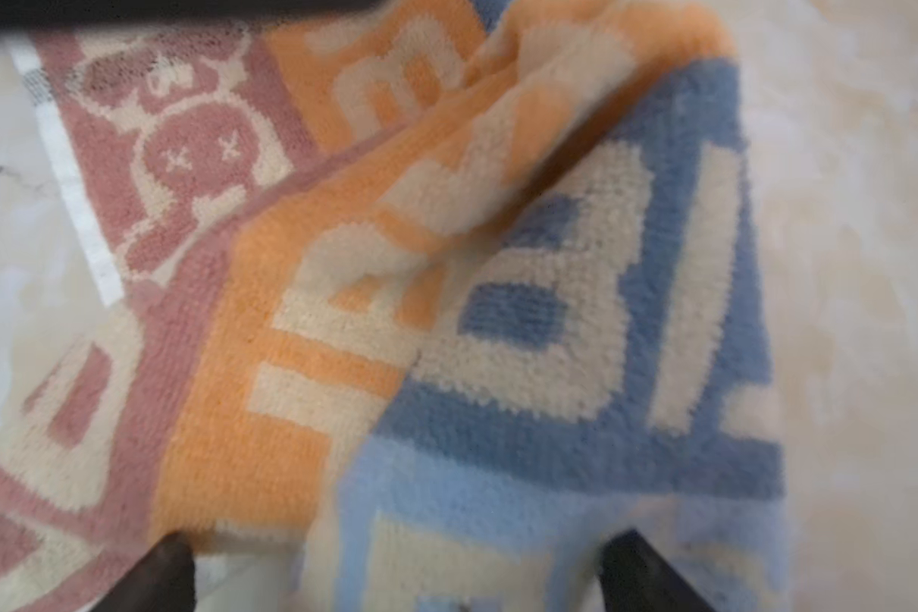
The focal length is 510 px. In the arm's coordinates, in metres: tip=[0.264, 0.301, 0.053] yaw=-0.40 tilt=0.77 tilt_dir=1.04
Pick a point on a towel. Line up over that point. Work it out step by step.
Towel: pixel (422, 361)
Spot straight below the gripper: (371, 522)
Error right in the picture ~ 0.003 m
Error up in the picture ~ 0.032 m
Picture right, in the arm's axes = (cos(yaw), sin(yaw)) = (cos(-0.40), sin(-0.40)) = (0.921, -0.389)
Picture up, in the arm's axes = (-sin(yaw), cos(yaw)) = (0.389, 0.921)
Move = error right * picture right + error up * picture up = 0.003 * (0.921, -0.389) + 0.032 * (0.389, 0.921) = (0.015, 0.028) m
Goal = tip + move = (0.264, 0.301) + (0.015, 0.028) = (0.279, 0.329) m
Length of the move = sqrt(0.015**2 + 0.028**2) = 0.032 m
Lined up to begin with (within 0.02 m)? 0.032 >= 0.02, so no
